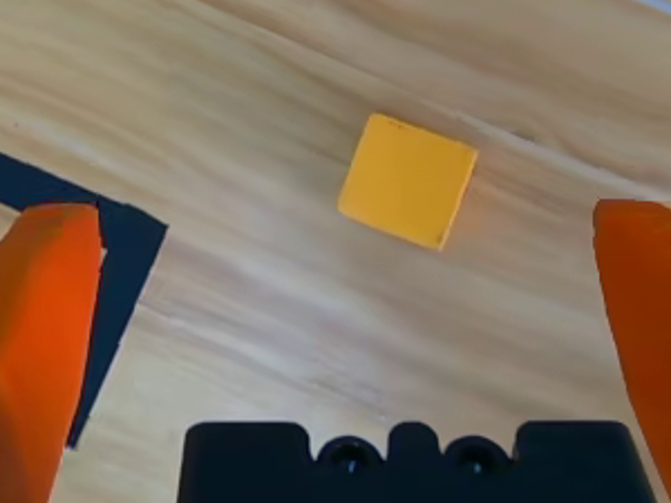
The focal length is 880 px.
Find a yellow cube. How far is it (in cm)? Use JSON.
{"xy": [408, 179], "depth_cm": 30.9}
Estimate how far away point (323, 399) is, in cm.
35.3
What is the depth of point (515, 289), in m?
0.345
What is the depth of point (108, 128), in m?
0.358
